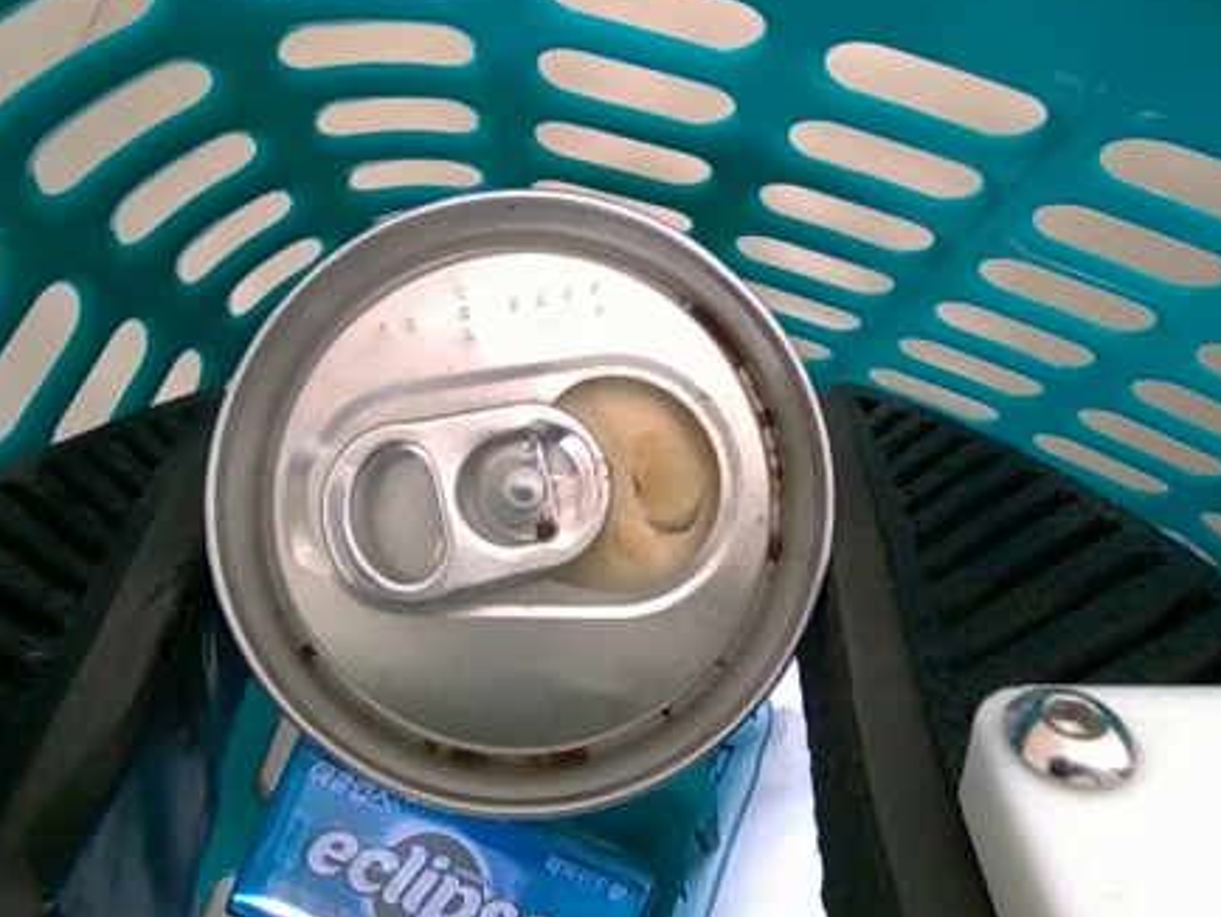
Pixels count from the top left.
The can near (521,488) less wide than 3 centimetres?
no
What distance is the teal basket near (1070,60) from the camera at, in centimeters?
11.4 centimetres
Which lies at a shorter distance from the camera: the small blue box near (476,915) or the can near (521,488)?
the can
